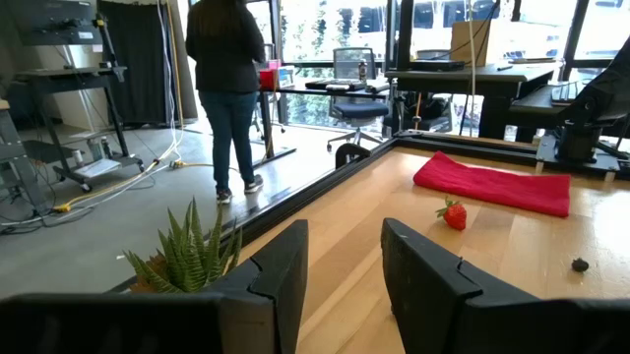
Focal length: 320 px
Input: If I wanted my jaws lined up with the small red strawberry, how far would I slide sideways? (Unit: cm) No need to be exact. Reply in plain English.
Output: Roughly 18 centimetres to the right.
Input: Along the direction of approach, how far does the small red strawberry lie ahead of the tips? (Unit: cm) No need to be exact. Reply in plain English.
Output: That'd be 32 centimetres.
